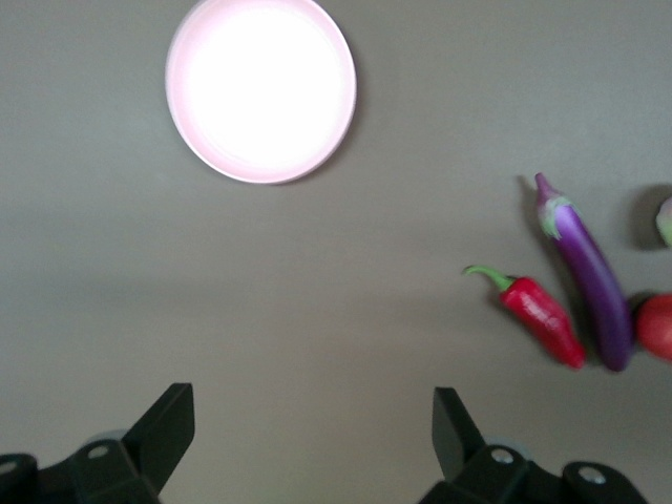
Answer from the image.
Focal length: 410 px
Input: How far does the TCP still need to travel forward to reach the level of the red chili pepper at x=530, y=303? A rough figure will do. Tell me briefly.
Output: About 28 cm along the axis.
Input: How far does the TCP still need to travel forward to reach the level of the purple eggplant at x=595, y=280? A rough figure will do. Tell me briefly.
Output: About 27 cm along the axis.
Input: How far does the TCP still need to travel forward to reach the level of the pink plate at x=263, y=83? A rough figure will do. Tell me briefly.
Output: About 29 cm along the axis.
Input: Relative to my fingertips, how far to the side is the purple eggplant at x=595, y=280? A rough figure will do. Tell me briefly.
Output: My estimate is 29 cm to the right.
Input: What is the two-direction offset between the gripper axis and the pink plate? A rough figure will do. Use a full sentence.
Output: The move is 7 cm to the left and 22 cm up.
